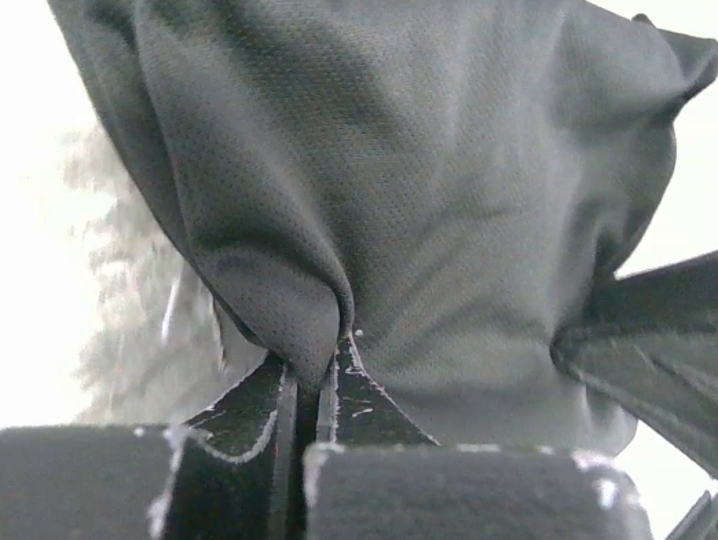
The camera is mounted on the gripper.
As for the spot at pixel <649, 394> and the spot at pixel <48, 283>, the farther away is the spot at pixel <649, 394>.
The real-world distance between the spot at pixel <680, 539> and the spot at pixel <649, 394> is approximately 27.7 centimetres.
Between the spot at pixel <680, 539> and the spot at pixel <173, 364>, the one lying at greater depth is the spot at pixel <680, 539>.
